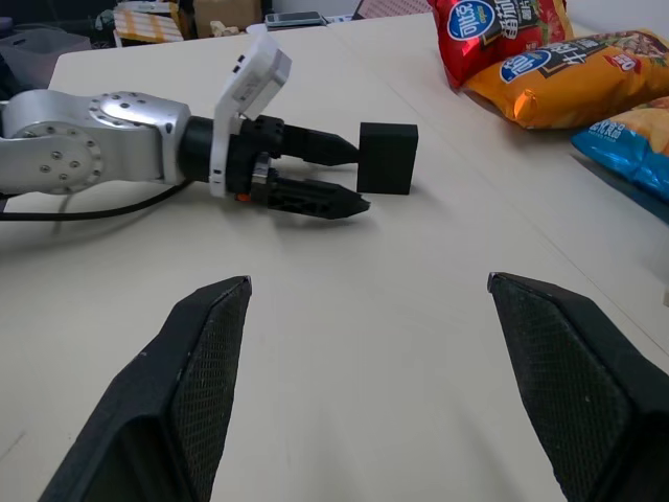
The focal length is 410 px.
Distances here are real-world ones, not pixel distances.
- measured distance point <89, 233> to point <511, 195>: 34.6 cm
- point <125, 379> depth: 6.2 cm
- nearest pick (point <527, 403>, point <540, 233>): Point <527, 403>
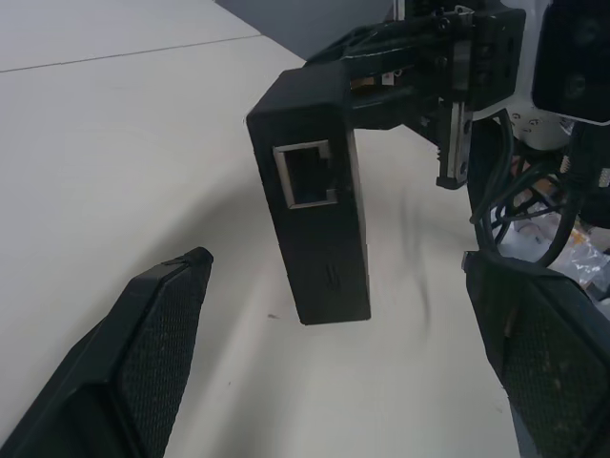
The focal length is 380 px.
- measured distance point <112, 367> to point <321, 268>: 5.8 cm
- point <415, 348> depth: 23.4 cm
- nearest pick (point <112, 367>, point <583, 84>): Point <112, 367>
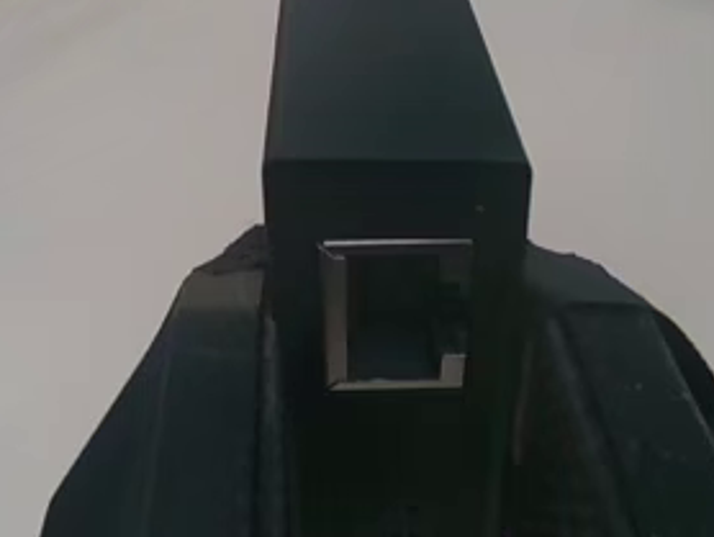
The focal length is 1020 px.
- measured distance point <317, 391> to point <581, 525>: 2.2 cm
- point <386, 468> depth: 8.3 cm
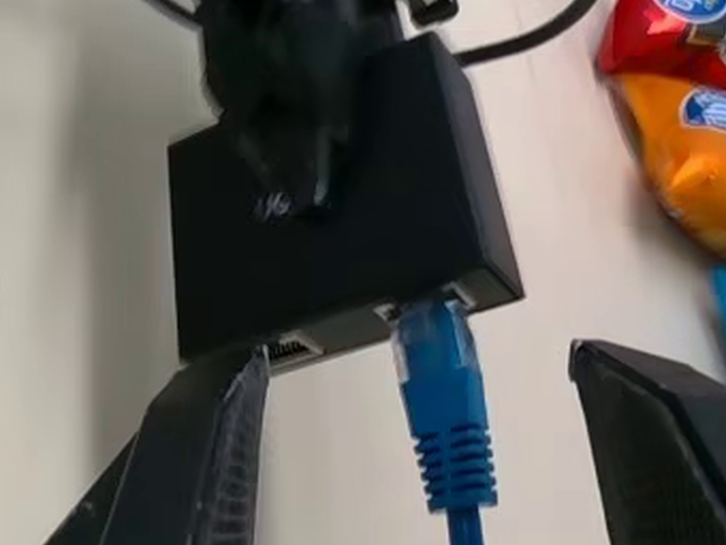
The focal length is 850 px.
- measured distance point <577, 120> to point <464, 110>: 37.3 cm
- point <464, 110> depth: 15.1 cm
